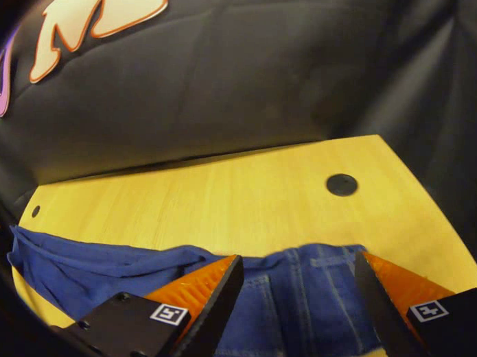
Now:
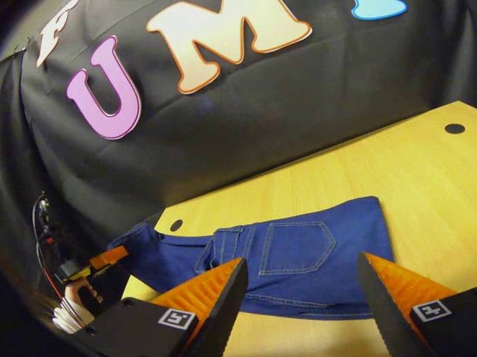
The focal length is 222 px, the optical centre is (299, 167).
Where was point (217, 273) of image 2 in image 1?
on the gripper
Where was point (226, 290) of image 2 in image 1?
on the gripper
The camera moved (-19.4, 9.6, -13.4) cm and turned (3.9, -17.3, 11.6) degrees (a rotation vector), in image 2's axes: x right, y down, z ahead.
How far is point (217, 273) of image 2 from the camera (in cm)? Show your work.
In image 1: it moves with the camera, so can't triangulate
Depth ≈ 11.9 cm
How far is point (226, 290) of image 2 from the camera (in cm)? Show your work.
In image 1: it moves with the camera, so can't triangulate
Depth ≈ 10.0 cm
